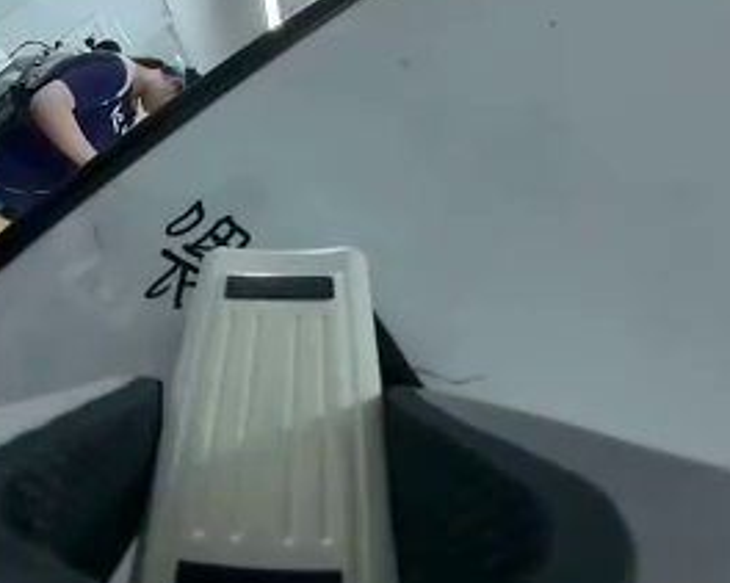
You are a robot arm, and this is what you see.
Q1. Give the depth of the beige eraser at column 264, row 443 relative to the camera. Use millimetres. Digits only.
A1. 92

Q2. distance from the beige eraser at column 264, row 443 to the spot at pixel column 6, row 117? Use millimetres. Digits only.
A2. 1571

Q3. Quick sanity check: the spot at pixel column 6, row 117 more than 2400 mm out from the camera? Yes or no?
A3. no

Q4. Based on this photo, what's the distance between the spot at pixel column 537, row 26 and the spot at pixel column 308, row 374? Use millimetres. Digits only.
A4. 229

Q5. The spot at pixel column 308, row 374 is how far from the camera? Use millimetres. Digits only.
A5. 103

Q6. is the spot at pixel column 95, row 415 nearer to camera compared to the spot at pixel column 429, row 78
Yes or no?
A6. yes

Q7. the spot at pixel column 109, row 109 or the spot at pixel column 380, row 183 nearer to camera
A7. spot at pixel column 380, row 183

